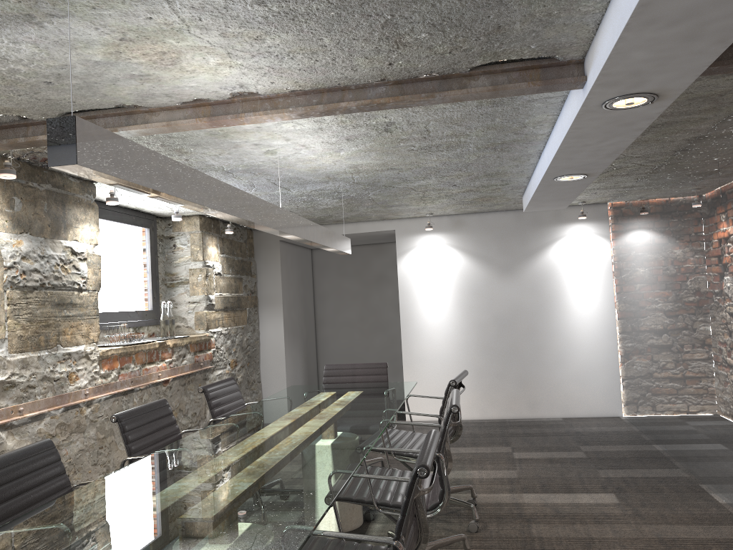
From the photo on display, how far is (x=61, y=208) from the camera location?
378 cm

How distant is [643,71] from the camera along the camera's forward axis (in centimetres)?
217

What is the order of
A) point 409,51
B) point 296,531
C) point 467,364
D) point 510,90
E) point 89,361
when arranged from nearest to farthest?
point 296,531
point 409,51
point 510,90
point 89,361
point 467,364

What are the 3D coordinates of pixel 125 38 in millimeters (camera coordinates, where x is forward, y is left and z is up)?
(2001, 759, 746)

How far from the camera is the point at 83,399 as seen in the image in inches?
150

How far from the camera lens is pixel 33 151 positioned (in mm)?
3325

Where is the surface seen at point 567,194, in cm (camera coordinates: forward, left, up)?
(482, -152, 61)

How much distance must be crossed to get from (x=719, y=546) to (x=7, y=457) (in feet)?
10.4

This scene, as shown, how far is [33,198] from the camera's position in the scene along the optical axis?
354cm

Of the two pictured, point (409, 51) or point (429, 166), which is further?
point (429, 166)

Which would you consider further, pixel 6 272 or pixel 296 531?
pixel 6 272

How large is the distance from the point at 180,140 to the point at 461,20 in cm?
175

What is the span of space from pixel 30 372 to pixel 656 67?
330 centimetres

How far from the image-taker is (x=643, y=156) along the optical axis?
167 inches

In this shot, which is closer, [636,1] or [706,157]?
[636,1]

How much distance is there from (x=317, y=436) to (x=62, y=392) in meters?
1.79

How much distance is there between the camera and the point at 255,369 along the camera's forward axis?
6865 millimetres

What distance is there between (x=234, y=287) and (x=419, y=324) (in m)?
1.96

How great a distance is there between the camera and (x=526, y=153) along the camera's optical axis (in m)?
3.95

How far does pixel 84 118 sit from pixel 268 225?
93 cm

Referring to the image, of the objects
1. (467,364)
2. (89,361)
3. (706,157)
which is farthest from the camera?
(467,364)

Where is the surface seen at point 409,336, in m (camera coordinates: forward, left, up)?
(6.73, -0.46, -0.66)

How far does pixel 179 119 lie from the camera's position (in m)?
2.69
